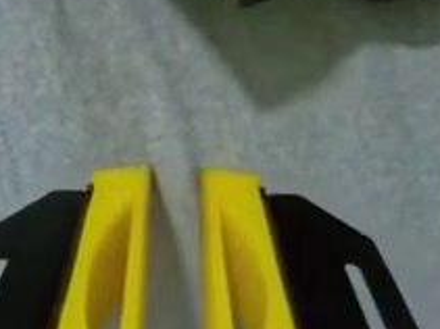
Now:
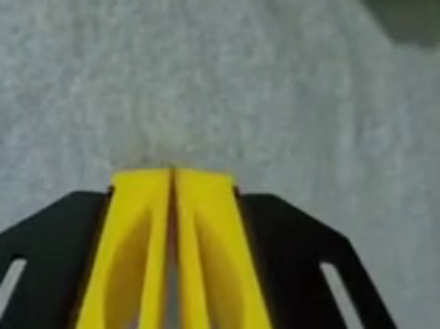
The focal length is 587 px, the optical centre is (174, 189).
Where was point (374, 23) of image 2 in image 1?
[206, 50]
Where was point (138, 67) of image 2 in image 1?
out of view
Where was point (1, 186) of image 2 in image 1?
out of view
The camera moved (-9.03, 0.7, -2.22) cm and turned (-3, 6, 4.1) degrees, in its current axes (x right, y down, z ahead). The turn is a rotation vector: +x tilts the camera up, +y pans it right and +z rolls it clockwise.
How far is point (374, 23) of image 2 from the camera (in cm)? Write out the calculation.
In image 1: (206, 50)
Lens distortion: too large to triangulate
Depth ≈ 21.1 cm
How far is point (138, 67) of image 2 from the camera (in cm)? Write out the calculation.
In image 1: out of view, so can't triangulate
Depth ≈ 18.3 cm
